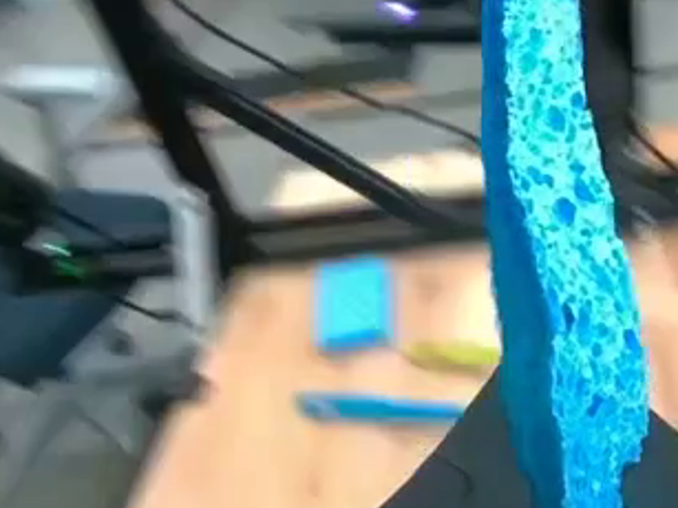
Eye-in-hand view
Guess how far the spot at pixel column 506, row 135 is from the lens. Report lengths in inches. 3.0 in.
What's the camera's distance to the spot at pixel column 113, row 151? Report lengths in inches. 129.1 in.
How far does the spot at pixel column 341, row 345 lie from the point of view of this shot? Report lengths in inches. 25.0 in.
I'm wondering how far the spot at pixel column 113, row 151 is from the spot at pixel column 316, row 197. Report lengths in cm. 263.9 cm.
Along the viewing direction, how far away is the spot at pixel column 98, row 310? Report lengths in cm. 142.3 cm.
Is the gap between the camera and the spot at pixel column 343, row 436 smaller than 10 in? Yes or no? No.
